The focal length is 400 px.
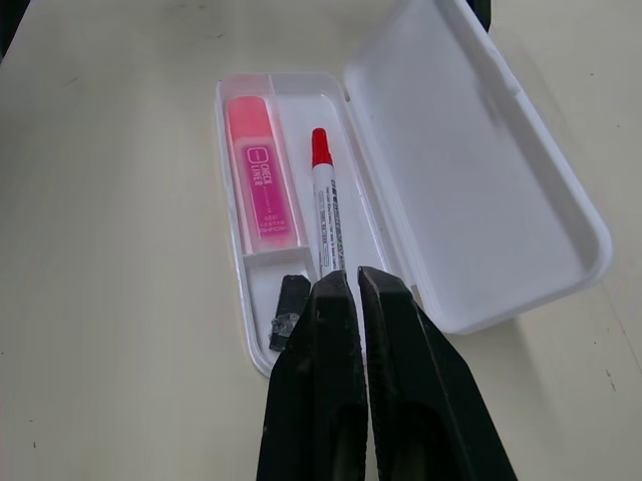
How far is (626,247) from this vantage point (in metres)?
0.262

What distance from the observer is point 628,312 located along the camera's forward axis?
0.787 feet

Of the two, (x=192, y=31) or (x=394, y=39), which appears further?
(x=192, y=31)

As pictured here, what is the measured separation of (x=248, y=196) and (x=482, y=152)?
0.416ft

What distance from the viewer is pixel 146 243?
211mm

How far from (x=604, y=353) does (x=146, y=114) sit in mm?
316

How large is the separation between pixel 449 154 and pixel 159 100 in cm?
18.8

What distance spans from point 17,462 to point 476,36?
11.19 inches

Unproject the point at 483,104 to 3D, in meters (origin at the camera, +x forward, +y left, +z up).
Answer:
(0.188, -0.082, 0.068)

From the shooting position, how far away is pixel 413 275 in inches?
8.50

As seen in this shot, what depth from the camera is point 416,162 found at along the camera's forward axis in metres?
0.222

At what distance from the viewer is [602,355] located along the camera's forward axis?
8.81 inches

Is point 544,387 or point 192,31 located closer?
point 544,387

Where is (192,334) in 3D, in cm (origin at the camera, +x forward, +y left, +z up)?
(19.4, 6.1, -4.5)

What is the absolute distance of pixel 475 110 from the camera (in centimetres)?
19.2

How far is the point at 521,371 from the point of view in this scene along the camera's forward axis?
0.694ft

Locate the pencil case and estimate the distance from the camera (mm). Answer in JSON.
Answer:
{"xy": [471, 189], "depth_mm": 192}

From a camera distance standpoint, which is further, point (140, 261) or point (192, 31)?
point (192, 31)
